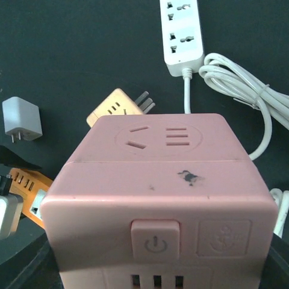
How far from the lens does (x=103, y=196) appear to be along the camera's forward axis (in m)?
0.07

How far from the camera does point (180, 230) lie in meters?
0.07

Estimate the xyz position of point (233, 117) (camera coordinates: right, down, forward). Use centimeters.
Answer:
(10.8, -3.2, 28.2)

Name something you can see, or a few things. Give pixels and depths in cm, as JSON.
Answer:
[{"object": "pink plastic socket cube", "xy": [159, 193], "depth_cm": 6.6}]

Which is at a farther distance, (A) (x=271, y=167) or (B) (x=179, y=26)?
(B) (x=179, y=26)

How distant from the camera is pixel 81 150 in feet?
0.29

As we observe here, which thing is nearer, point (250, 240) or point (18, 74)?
point (250, 240)

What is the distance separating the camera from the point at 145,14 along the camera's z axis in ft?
1.18

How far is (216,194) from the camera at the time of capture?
0.212 ft

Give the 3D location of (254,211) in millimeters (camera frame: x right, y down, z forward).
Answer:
(30, 18, 63)

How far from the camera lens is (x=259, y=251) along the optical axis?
69 millimetres

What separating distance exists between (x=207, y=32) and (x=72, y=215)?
0.32 m

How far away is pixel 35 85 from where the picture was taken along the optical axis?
40.3 cm

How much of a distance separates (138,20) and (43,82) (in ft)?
0.61

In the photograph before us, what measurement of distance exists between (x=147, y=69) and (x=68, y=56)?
0.486 feet

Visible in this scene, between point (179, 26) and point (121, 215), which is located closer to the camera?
point (121, 215)

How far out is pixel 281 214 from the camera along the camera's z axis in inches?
8.84

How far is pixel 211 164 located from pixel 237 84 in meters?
0.21
